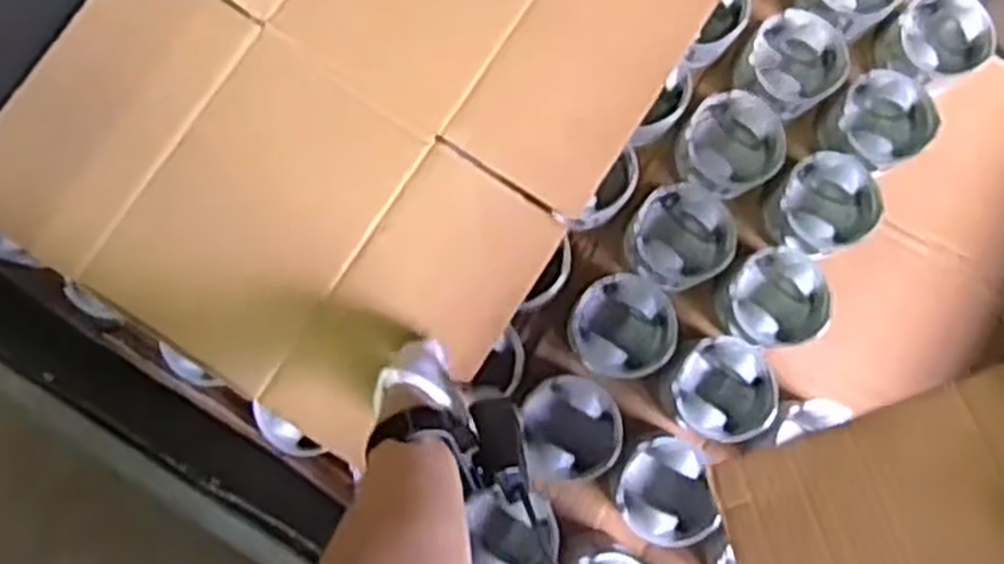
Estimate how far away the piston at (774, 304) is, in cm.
86.0
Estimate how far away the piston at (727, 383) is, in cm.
83.7
